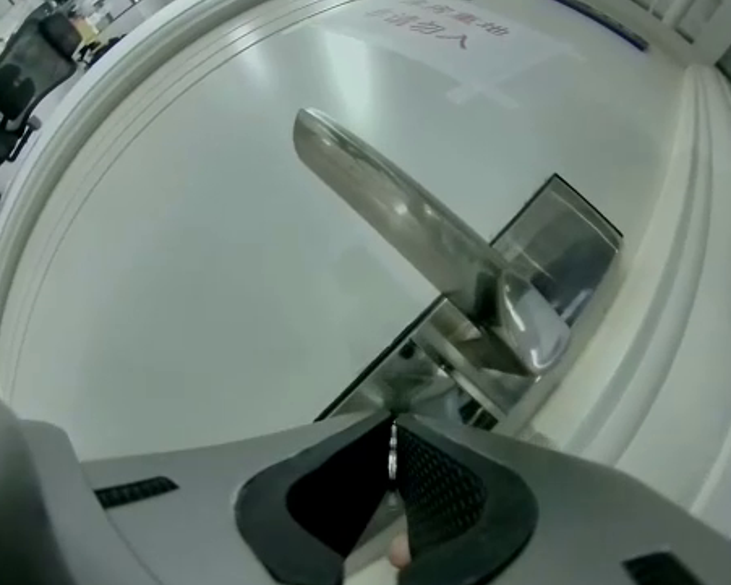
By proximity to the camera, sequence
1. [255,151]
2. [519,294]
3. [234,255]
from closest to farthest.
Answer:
[519,294], [234,255], [255,151]

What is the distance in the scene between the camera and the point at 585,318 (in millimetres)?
111

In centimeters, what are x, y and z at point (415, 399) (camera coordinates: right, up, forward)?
(2.4, -5.3, 11.4)

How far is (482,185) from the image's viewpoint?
145 mm

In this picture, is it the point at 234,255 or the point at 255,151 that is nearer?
the point at 234,255

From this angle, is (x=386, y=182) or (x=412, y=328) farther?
(x=412, y=328)

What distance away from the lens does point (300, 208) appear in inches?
6.34

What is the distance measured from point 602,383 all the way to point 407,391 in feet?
0.326

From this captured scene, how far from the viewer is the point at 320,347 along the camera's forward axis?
5.37 inches

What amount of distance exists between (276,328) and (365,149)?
0.109 metres

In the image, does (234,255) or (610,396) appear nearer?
(610,396)

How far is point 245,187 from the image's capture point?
0.175 meters

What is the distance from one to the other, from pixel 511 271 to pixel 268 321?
13.2cm

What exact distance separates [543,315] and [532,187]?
0.419ft

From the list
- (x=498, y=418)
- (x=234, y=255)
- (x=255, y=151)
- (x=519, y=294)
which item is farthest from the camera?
(x=255, y=151)

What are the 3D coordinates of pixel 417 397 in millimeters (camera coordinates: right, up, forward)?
(25, -52, 114)

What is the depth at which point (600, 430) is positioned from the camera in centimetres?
7.4

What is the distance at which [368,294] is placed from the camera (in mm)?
139

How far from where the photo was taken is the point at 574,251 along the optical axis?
0.121 m

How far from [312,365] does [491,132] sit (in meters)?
0.210

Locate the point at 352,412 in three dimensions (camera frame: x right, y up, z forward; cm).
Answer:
(-0.8, -6.2, 12.0)

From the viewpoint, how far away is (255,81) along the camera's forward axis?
0.718 ft
